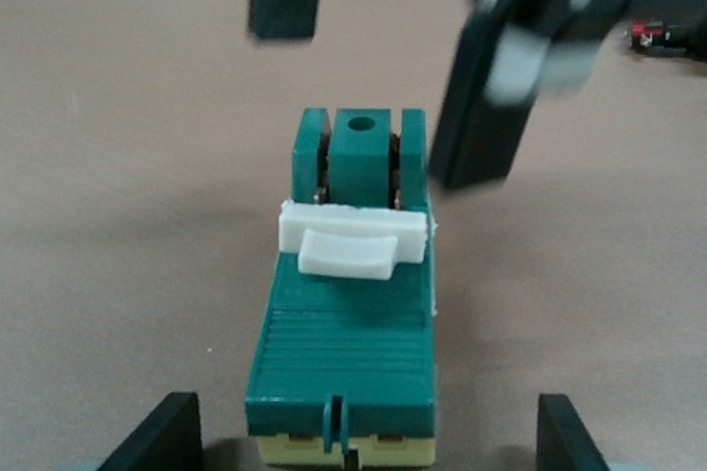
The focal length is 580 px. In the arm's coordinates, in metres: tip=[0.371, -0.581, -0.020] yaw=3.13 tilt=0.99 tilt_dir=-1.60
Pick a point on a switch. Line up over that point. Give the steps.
Switch: pixel (346, 332)
Where the gripper would land: (370, 429)
Error right in the picture ≈ -0.004 m
Error up in the picture ≈ 0.001 m
Picture right, in the arm's axes = (cos(yaw), sin(yaw)) = (cos(3.13), sin(3.13)) = (-1.000, 0.012)
Picture up, in the arm's axes = (-sin(yaw), cos(yaw)) = (-0.012, -1.000)
Move = error right * picture right + error up * picture up = -0.004 * (-1.000, 0.012) + 0.001 * (-0.012, -1.000) = (0.004, -0.001) m
Target = tip + move = (0.371, -0.581) + (0.004, -0.001) = (0.375, -0.582) m
Distance to move = sqrt(0.004^2 + (-0.001)^2) = 0.004 m
Already lined up (within 0.02 m)? 0.004 < 0.02, so yes
